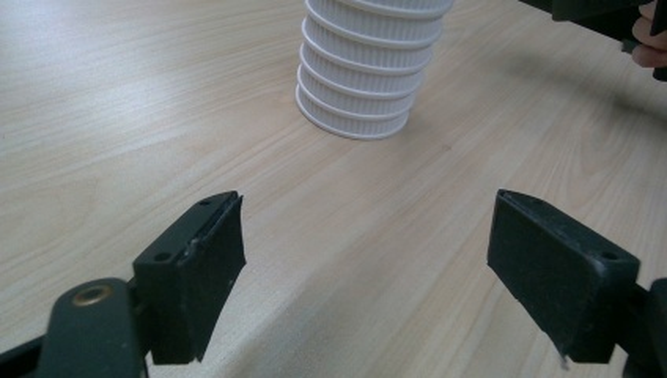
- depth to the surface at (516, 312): 15.1 centimetres
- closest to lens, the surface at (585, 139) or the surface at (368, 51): the surface at (368, 51)
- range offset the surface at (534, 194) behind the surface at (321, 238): 4.5 centimetres
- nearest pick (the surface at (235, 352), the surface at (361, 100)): the surface at (235, 352)
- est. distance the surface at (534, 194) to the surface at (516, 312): 8.5 centimetres
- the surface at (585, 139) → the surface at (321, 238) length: 23.0 centimetres
